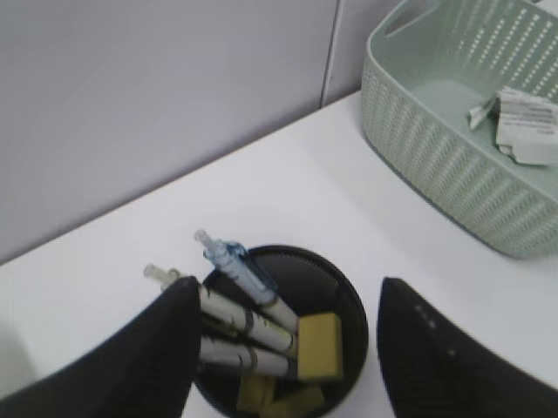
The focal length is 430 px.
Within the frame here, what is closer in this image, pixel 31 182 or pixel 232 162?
pixel 31 182

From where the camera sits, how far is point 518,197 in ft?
0.85

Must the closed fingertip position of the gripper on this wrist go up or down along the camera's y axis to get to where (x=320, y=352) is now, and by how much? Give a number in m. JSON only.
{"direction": "down", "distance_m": 0.048}

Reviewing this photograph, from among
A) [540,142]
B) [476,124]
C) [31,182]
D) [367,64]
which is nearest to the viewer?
[31,182]

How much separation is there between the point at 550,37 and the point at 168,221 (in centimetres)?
32.8

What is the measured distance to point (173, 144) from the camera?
1.074ft

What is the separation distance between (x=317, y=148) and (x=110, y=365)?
303 mm

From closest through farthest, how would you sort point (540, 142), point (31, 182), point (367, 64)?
point (31, 182) → point (367, 64) → point (540, 142)

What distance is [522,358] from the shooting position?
0.28 meters

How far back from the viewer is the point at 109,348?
0.08 metres

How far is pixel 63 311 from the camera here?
0.29m

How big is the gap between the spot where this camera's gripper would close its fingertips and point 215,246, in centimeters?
10.0

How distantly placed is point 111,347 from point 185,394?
0.104ft

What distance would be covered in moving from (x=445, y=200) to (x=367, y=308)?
0.10m

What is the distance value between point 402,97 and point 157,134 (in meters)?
0.17

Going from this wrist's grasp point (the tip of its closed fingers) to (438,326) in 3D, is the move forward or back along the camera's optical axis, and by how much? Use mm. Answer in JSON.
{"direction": "back", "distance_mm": 31}

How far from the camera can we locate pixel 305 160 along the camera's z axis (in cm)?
35.7

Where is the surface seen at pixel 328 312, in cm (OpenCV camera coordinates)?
(2.6, 6.4, 23.1)

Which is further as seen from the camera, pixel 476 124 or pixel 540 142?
pixel 476 124

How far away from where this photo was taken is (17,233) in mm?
302

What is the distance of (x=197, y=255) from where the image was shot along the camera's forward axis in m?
0.31

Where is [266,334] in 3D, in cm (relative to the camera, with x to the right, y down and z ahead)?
(-0.7, 7.2, 22.1)

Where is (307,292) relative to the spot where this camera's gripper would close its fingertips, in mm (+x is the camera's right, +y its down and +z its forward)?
(13, 22, 116)

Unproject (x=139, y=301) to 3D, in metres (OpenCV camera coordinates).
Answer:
(-0.096, 0.074, 0.294)

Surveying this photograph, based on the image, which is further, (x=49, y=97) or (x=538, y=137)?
(x=538, y=137)

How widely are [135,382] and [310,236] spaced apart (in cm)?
25.3

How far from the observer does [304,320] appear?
9.18 inches
